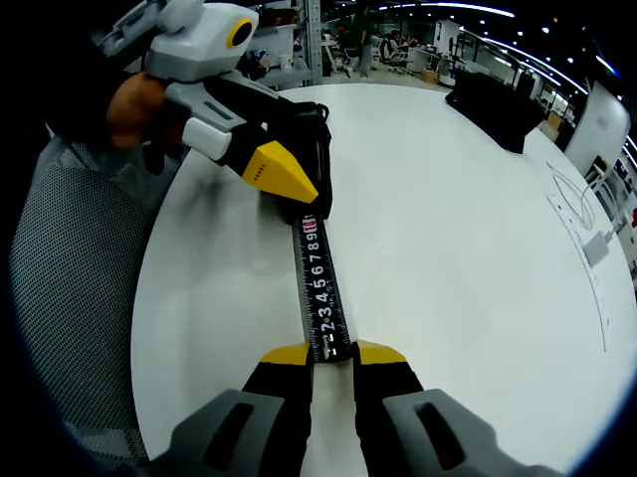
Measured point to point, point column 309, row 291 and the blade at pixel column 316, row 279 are 9 mm apart.
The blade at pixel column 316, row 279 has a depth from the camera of 135 mm.
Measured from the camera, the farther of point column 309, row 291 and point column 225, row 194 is point column 225, row 194.
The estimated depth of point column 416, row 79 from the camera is 3121 mm.
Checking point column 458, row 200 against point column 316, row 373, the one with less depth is point column 316, row 373.
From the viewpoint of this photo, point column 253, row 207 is 192 mm away.
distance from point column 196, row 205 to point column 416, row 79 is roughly 4928 mm
